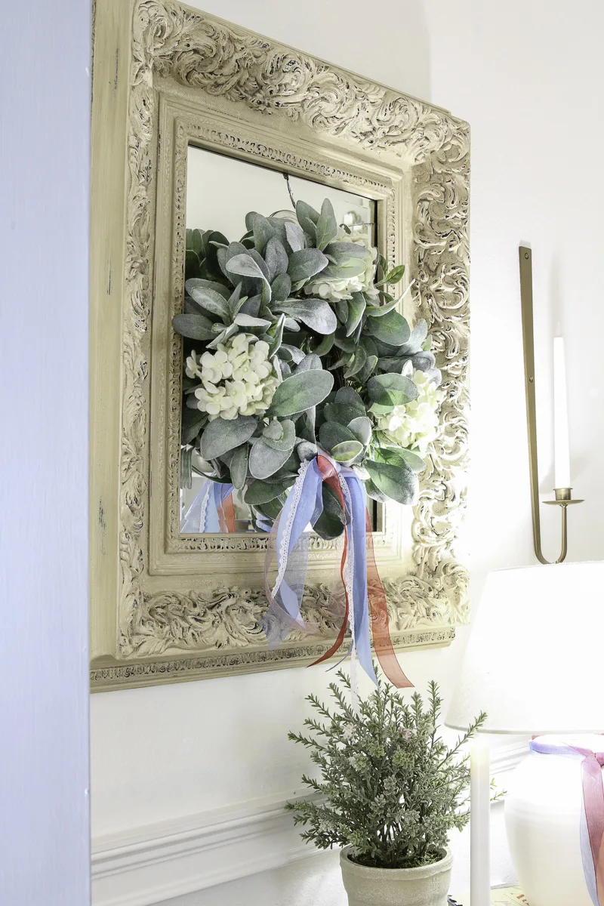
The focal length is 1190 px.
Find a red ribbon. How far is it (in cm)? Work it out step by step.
Location: (372, 593)
Opposite edges: (325, 457), (398, 688)
Size in pixels = sqrt((398 - 325)^2 + (688 - 457)^2) = 242 px
Actual size: about 31.5 cm
Distance = focal length * actual size / size in pixels = 1190 * 31.5 / 242 = 154.9 cm
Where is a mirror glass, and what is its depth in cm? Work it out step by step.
Location: (226, 217)
Opposite edges: (208, 529), (267, 167)
Size in pixels = sqrt((267 - 208)^2 + (529 - 167)^2) = 367 px
Actual size: about 47.8 cm
Distance = focal length * actual size / size in pixels = 1190 * 47.8 / 367 = 155.0 cm
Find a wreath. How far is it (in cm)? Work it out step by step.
Location: (303, 402)
Opposite edges: (275, 217), (372, 678)
Size in pixels = sqrt((372 - 275)^2 + (678 - 217)^2) = 471 px
Actual size: about 60.0 cm
Distance = focal length * actual size / size in pixels = 1190 * 60.0 / 471 = 151.6 cm
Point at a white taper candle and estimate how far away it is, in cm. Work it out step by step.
Location: (561, 417)
Opposite edges: (557, 337), (562, 485)
Size in pixels = sqrt((562 - 557)^2 + (485 - 337)^2) = 148 px
Actual size: about 24.1 cm
Distance = focal length * actual size / size in pixels = 1190 * 24.1 / 148 = 193.8 cm
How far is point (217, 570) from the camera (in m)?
1.49
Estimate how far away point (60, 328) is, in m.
0.78
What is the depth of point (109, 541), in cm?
139.0
